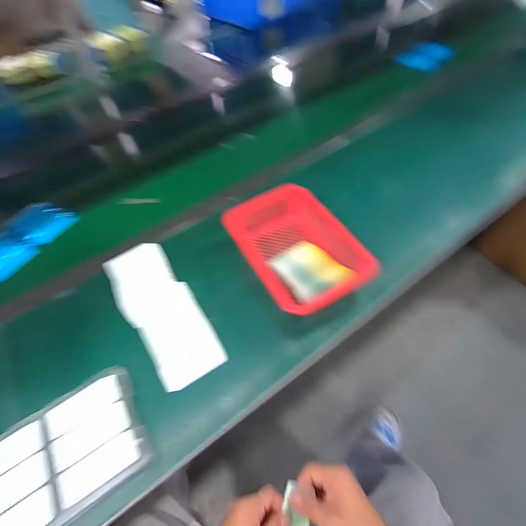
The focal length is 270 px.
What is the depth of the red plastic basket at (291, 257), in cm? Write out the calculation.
Opposite edges: (262, 193), (337, 301)
True span: about 22.3 cm
Apparent span = sqrt((337 - 262)^2 + (301 - 193)^2) = 131 px
Distance from the camera = focal length * true span / apparent span = 270 * 22.3 / 131 = 46.0 cm
